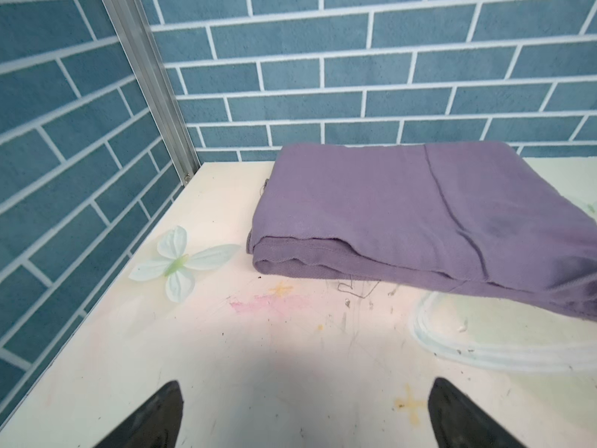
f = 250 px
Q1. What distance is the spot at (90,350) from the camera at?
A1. 21.4 cm.

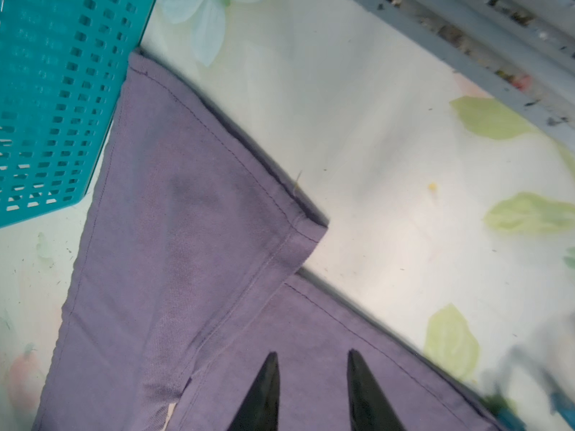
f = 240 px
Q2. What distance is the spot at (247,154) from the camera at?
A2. 19.5 cm.

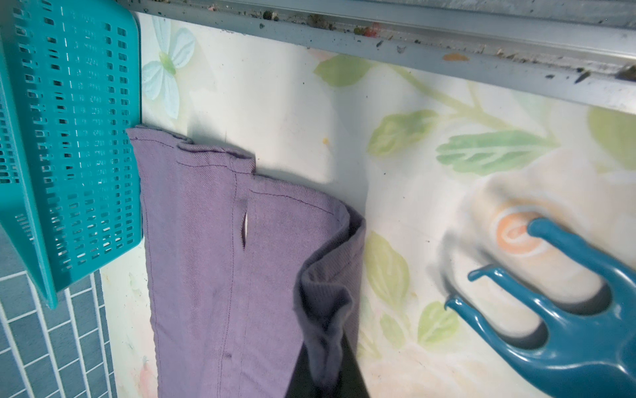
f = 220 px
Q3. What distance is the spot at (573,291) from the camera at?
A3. 11.3 cm.

